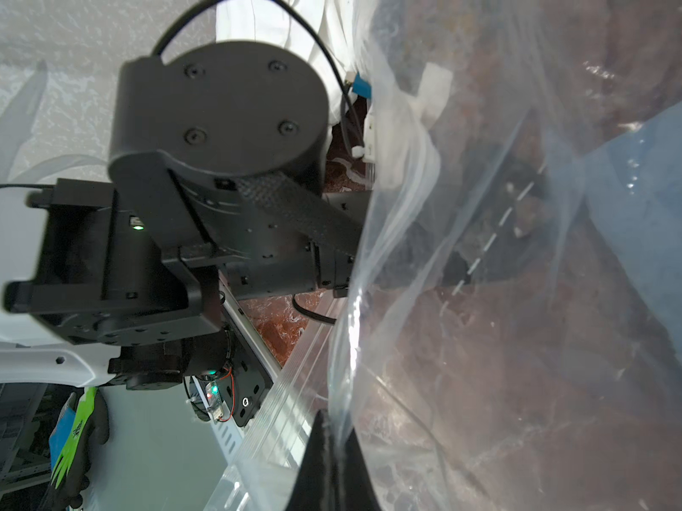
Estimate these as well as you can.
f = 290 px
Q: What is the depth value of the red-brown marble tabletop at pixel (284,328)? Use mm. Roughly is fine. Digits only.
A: 359
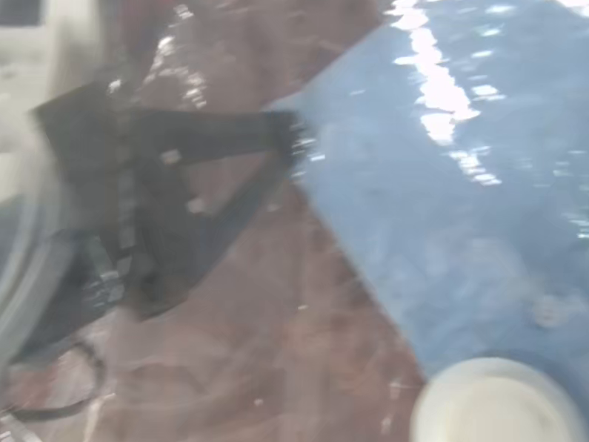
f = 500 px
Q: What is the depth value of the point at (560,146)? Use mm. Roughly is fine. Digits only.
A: 227
